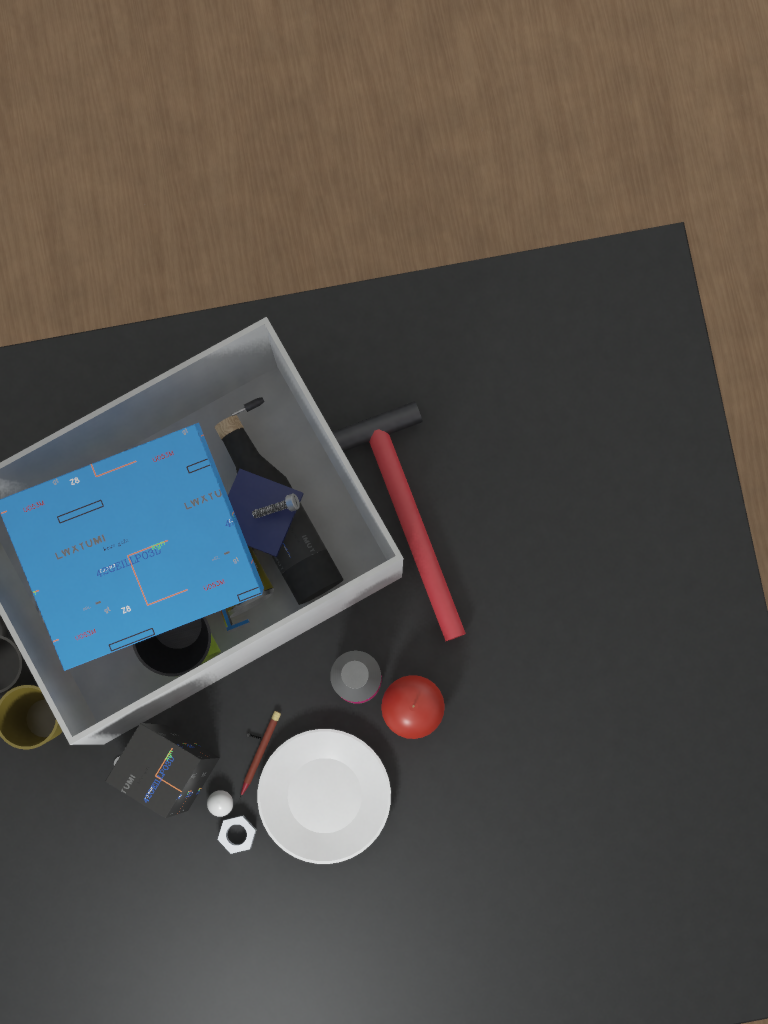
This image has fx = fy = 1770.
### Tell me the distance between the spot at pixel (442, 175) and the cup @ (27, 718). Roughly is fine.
1.4 m

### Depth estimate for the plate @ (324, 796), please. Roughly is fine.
2.1 m

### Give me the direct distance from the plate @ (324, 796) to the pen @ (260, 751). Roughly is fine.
0.1 m

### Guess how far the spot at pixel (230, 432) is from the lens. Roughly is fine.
2.1 m

